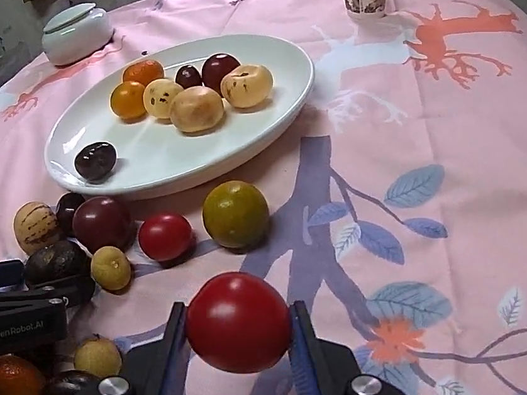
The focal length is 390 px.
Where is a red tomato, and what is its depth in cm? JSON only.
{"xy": [239, 321], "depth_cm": 10.9}
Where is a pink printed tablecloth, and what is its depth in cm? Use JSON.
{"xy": [467, 158], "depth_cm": 23.1}
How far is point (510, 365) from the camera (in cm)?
13.6
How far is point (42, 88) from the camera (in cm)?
56.6
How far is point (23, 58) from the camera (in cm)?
109.8
